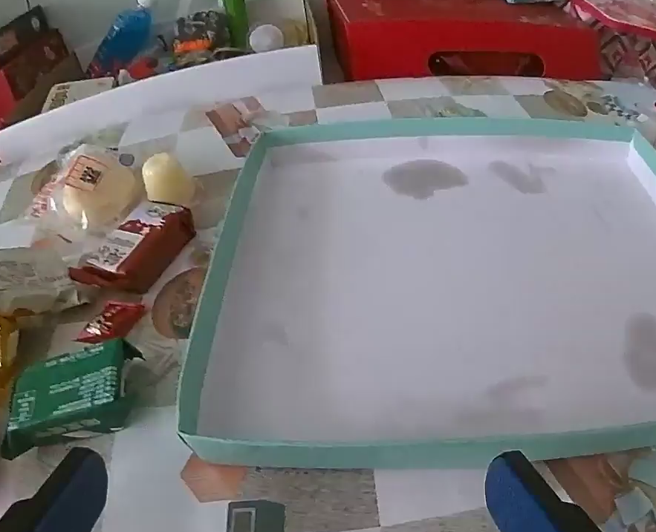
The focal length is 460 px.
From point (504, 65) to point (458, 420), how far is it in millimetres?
460

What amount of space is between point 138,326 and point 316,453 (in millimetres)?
137

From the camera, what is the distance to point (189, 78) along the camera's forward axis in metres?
0.432

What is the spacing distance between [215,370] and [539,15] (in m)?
0.575

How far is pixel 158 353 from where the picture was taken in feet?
0.745

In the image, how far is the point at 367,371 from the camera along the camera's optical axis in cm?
20.6

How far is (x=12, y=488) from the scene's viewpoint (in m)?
0.174

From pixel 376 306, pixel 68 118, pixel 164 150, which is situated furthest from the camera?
pixel 68 118

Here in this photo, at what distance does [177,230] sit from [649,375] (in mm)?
281

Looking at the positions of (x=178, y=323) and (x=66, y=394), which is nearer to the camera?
(x=66, y=394)

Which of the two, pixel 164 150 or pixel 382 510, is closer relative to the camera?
pixel 382 510

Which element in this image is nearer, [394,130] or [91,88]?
[394,130]

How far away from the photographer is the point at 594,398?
17.9cm

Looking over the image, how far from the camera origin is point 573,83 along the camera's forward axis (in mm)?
405

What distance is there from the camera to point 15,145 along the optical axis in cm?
44.3

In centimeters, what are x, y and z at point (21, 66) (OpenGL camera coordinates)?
(-44.5, 31.7, -52.4)

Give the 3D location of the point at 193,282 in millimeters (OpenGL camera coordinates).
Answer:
(-79, -9, -263)

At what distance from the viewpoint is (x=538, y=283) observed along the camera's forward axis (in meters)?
0.229

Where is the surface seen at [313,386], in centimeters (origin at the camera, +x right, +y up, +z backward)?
(-0.6, -5.5, -20.3)

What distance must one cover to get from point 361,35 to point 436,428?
1.419 feet

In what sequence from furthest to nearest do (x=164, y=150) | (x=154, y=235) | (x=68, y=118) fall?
(x=68, y=118), (x=164, y=150), (x=154, y=235)

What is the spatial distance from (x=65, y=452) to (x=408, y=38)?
1.653 ft

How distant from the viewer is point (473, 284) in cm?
23.5
